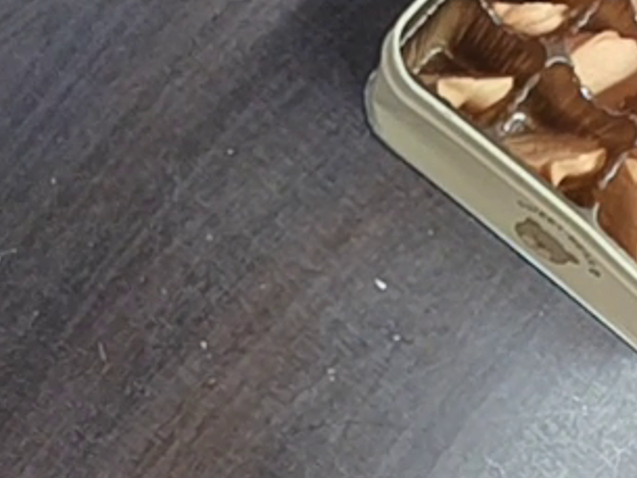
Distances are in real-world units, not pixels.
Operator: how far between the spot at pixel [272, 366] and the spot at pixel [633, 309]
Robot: 13.8 cm or so.
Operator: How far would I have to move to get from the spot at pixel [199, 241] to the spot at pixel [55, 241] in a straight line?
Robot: Best guess: 5.7 cm.
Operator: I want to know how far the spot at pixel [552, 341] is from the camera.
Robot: Approximately 27.2 cm.
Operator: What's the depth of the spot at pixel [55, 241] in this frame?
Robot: 26.3 cm or so.
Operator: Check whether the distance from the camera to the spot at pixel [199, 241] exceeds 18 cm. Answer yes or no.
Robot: Yes
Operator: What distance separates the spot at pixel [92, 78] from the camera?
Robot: About 27.3 cm from the camera.
